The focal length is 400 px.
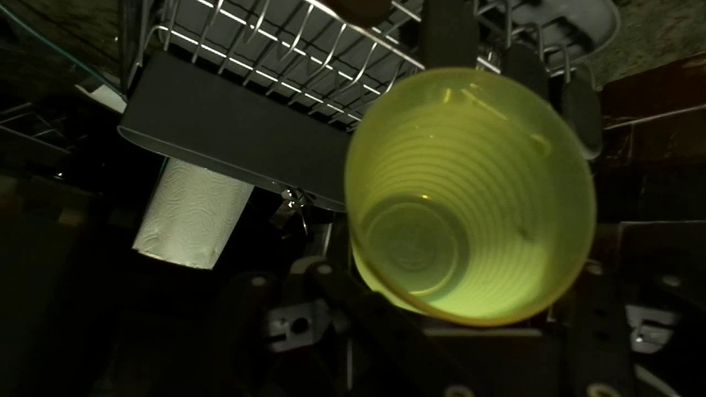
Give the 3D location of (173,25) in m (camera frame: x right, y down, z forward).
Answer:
(-0.190, -0.182, 0.422)

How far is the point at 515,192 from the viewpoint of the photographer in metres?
0.170

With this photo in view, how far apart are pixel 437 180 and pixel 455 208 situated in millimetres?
17

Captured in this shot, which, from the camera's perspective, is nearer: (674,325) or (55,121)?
(674,325)

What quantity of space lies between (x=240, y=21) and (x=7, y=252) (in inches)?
51.06

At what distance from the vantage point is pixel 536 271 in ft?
0.470

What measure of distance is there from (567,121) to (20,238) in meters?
1.527

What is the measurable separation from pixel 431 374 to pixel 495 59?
285mm

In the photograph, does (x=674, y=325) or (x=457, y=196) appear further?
(x=457, y=196)

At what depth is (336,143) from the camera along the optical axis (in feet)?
1.852

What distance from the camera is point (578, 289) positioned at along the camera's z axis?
0.362ft

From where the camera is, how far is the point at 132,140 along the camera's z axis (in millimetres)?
456

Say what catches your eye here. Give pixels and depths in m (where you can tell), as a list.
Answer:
- wire dishrack (331,63)
- cup (496,193): 0.177 m

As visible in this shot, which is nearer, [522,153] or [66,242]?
[522,153]

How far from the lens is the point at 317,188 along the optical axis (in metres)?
0.534

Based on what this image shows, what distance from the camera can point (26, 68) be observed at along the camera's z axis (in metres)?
0.870

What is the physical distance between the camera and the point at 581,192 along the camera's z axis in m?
0.143

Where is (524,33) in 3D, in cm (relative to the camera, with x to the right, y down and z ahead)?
(12.9, -12.8, 31.0)
